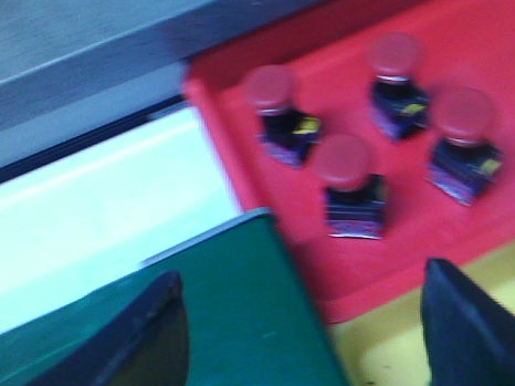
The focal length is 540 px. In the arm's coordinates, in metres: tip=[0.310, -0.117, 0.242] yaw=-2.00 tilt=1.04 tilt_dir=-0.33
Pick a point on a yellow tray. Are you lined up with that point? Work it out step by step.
Yellow tray: at (411, 372)
Where the gripper would land, going straight down: below the image
Gap right in the image ≈ 0.022 m
Gap up in the image ≈ 0.054 m
Image right, in the arm's axes = (cos(yaw), sin(yaw)) = (cos(-2.00), sin(-2.00)) = (-0.416, -0.909)
Image up, in the arm's axes = (-sin(yaw), cos(yaw)) = (0.909, -0.416)
Move = gap right × image right + gap up × image up = 0.022 × (-0.416, -0.909) + 0.054 × (0.909, -0.416) = (0.040, -0.042) m
Target = tip + move = (0.310, -0.117) + (0.040, -0.042) = (0.350, -0.159) m
Distance to move = √(0.040² + (-0.042)²) = 0.058 m
Lined up (within 0.02 m)? 0.058 ≥ 0.02, so no
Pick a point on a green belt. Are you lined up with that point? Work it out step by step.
Green belt: at (247, 350)
Where the gripper would land, going straight down: below the image
Gap right in the image ≈ -0.057 m
Gap up in the image ≈ 0.049 m
Image right, in the arm's axes = (cos(yaw), sin(yaw)) = (cos(-2.00), sin(-2.00)) = (-0.416, -0.909)
Image up, in the arm's axes = (-sin(yaw), cos(yaw)) = (0.909, -0.416)
Move = gap right × image right + gap up × image up = -0.057 × (-0.416, -0.909) + 0.049 × (0.909, -0.416) = (0.068, 0.031) m
Target = tip + move = (0.310, -0.117) + (0.068, 0.031) = (0.378, -0.086) m
Distance to move = √(0.068² + 0.031²) = 0.075 m
Lined up (within 0.02 m)? 0.075 ≥ 0.02, so no
